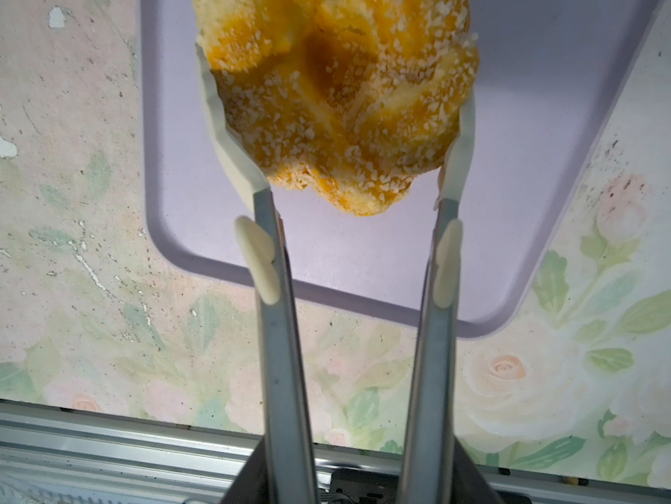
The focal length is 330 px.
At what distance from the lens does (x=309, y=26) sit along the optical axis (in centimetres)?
11.3

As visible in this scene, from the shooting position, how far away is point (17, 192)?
255 millimetres

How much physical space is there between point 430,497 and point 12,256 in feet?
1.142

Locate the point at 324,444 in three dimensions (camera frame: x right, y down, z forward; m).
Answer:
(-0.010, 0.176, 0.319)

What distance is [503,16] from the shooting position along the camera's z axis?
0.591 feet

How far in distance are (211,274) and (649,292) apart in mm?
323

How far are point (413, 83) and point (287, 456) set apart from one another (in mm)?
107

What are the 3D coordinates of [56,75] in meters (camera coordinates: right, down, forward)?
(-0.177, -0.105, 0.222)

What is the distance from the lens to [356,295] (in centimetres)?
25.0

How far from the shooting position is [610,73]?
7.20 inches

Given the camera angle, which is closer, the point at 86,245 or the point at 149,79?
the point at 149,79

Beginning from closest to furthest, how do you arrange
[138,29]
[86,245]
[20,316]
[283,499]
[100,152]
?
[283,499], [138,29], [100,152], [86,245], [20,316]

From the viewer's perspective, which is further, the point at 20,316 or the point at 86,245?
the point at 20,316

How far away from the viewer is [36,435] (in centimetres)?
34.9

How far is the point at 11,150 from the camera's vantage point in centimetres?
24.4

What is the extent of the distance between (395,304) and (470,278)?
58 mm

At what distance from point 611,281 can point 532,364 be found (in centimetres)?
8.3

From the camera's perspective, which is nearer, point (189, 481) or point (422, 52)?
point (422, 52)

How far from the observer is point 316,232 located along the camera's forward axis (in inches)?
9.30

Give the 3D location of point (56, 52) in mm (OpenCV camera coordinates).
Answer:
(-173, -116, 217)

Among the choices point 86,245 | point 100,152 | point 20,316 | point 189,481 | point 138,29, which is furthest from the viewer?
point 189,481

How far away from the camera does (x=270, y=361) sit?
0.075 m

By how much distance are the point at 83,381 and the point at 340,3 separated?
1.203ft
